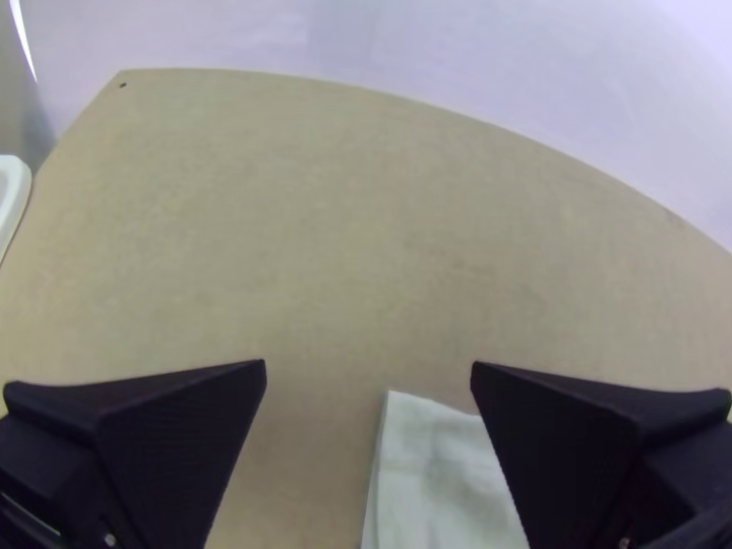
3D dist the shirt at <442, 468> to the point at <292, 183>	170 millimeters
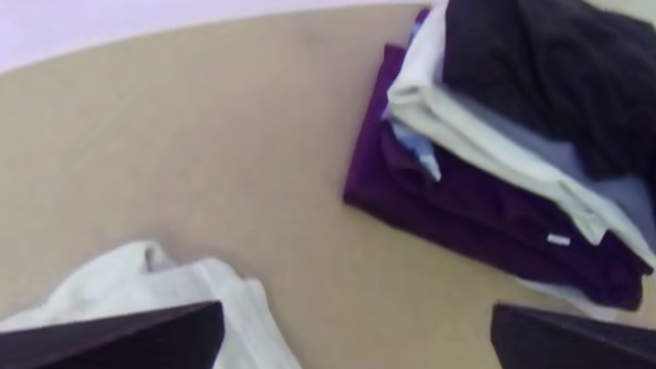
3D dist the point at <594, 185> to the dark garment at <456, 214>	113 millimeters
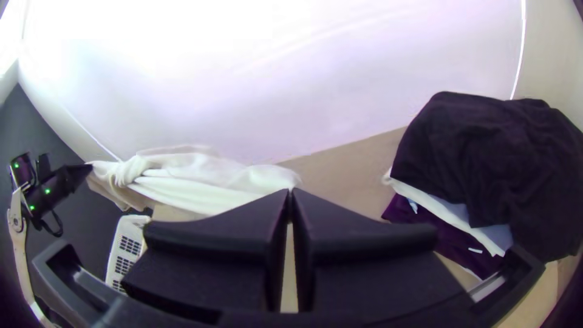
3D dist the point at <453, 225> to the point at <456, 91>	467 millimeters
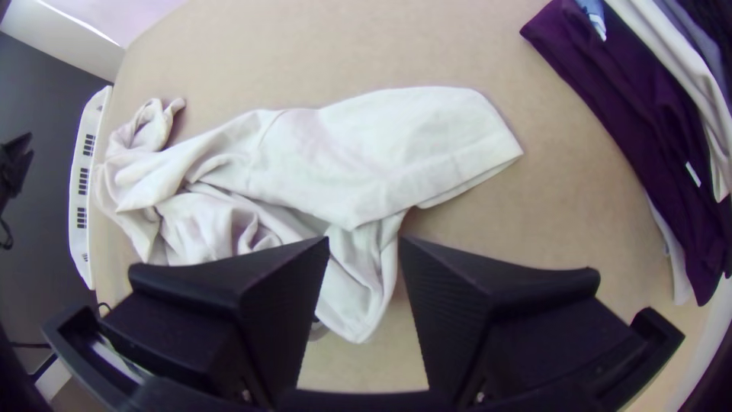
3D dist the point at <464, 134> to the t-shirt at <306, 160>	108 millimeters
